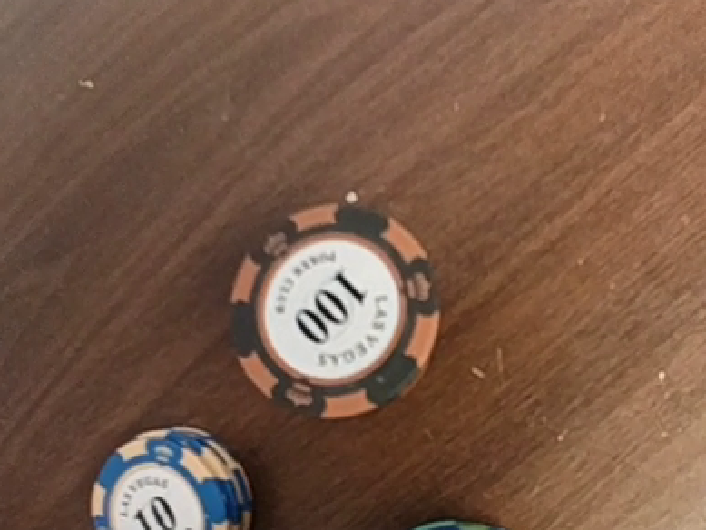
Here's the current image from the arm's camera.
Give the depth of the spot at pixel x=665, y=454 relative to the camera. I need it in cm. 12.6 centimeters
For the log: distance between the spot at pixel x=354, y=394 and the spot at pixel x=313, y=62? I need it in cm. 10.9 centimeters
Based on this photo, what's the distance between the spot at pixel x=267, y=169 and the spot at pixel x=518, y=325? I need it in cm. 8.0 centimeters
